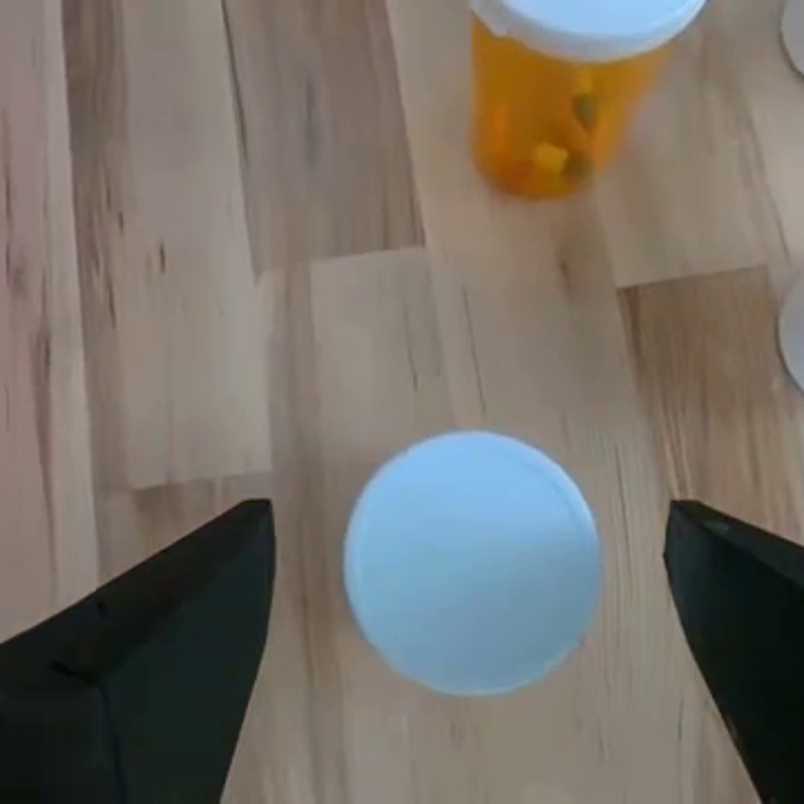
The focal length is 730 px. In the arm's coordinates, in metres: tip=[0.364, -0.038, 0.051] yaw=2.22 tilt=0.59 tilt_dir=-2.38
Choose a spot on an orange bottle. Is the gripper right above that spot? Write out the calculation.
Orange bottle: pixel (566, 52)
Spot straight below the gripper: (482, 526)
Gap right in the image ≈ 0.015 m
Gap up in the image ≈ 0.079 m
Image right, in the arm's axes = (cos(yaw), sin(yaw)) = (cos(2.22), sin(2.22)) = (-0.605, 0.797)
Image up, in the arm's axes = (-sin(yaw), cos(yaw)) = (-0.797, -0.605)
Move = gap right × image right + gap up × image up = 0.015 × (-0.605, 0.797) + 0.079 × (-0.797, -0.605) = (-0.072, -0.036) m
New position = tip + move = (0.364, -0.038) + (-0.072, -0.036) = (0.292, -0.074) m
Distance to move = √((-0.072)² + (-0.036)²) = 0.080 m
Lined up (within 0.02 m)? 0.080 ≥ 0.02, so no
